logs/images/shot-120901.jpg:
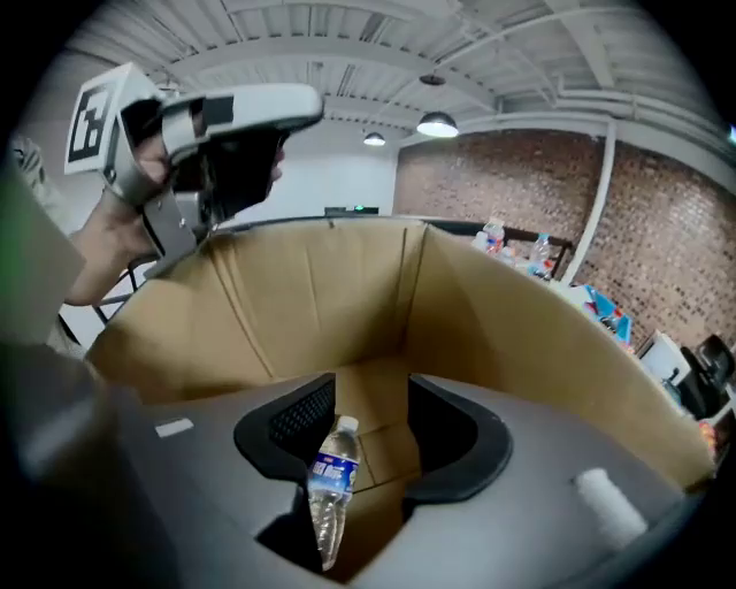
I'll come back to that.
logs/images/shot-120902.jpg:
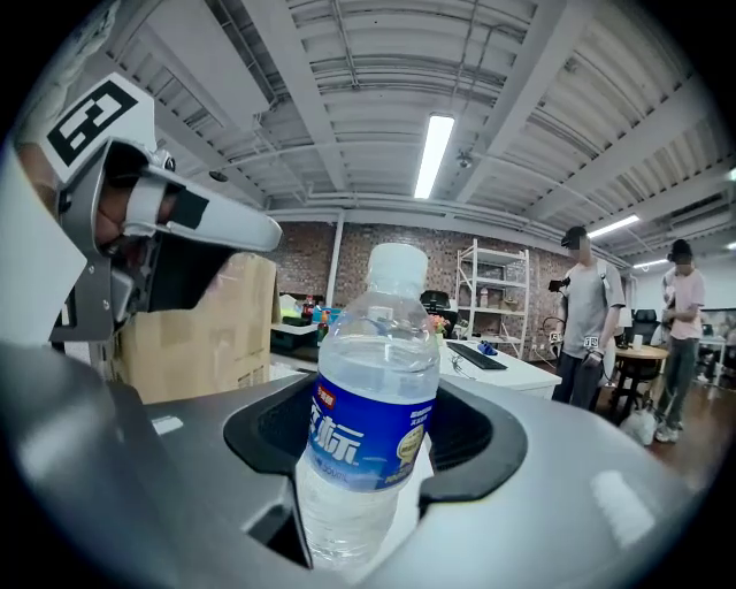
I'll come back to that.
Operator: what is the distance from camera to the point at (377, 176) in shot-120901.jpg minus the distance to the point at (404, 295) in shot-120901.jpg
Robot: Just about 186.6 inches.
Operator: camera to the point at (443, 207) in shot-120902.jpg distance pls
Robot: Maybe 99.0 inches.
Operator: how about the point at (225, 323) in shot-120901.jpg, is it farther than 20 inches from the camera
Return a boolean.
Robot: False
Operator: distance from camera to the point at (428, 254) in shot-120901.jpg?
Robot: Maybe 9.7 inches.
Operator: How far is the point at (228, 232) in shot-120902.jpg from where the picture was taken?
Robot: Roughly 3.3 inches from the viewpoint.
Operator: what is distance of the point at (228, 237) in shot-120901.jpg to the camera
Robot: 6.9 inches or so.
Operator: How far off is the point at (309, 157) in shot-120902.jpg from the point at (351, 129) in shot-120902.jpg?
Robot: Around 31.9 inches, point to point.
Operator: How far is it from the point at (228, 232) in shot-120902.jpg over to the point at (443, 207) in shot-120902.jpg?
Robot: Roughly 119.5 inches in a straight line.
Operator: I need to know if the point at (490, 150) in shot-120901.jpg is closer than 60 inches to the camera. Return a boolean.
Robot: False
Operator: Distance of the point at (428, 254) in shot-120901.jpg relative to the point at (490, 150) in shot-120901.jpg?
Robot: Somewhere around 139.4 inches.
